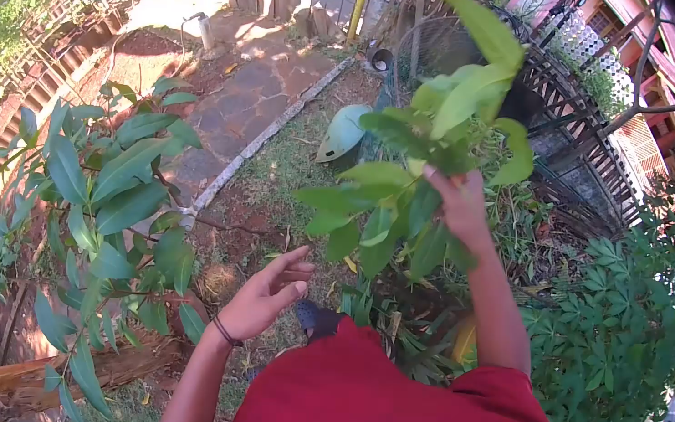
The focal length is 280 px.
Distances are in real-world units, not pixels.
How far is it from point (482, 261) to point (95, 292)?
57.7cm

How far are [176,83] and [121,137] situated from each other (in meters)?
0.225

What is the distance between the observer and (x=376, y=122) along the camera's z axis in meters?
0.347

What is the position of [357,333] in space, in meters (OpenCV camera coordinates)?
(0.047, 0.265, 0.571)

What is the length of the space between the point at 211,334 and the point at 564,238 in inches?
99.89

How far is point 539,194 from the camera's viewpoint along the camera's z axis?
6.020 feet

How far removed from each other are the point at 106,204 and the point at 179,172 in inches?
59.11

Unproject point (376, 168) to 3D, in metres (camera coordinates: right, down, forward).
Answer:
(0.074, -0.080, 0.517)

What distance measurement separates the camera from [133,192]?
0.353 meters

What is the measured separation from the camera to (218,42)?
201.3cm

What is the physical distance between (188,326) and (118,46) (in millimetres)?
3409

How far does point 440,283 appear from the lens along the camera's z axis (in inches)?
48.89

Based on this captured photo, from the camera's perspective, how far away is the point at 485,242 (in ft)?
1.141

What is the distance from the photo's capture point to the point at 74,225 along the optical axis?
12.13 inches

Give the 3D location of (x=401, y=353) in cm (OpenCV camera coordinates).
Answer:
(34.9, 72.9, 129.9)

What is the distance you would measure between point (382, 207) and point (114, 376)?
1080 millimetres

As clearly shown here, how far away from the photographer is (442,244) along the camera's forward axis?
0.418 m

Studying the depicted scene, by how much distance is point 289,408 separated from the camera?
25.7cm

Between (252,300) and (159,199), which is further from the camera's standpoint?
(159,199)
